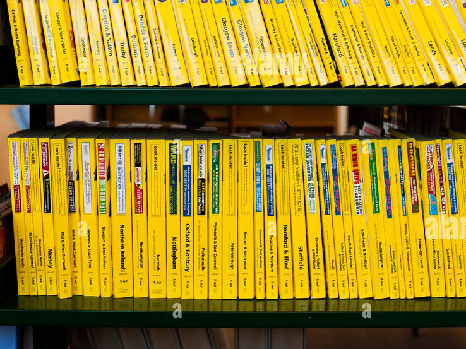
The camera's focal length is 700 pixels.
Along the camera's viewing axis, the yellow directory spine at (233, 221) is 1055 mm out.
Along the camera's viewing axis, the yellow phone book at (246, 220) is 1055 mm out.
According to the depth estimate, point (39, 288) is 1066 mm from the camera.
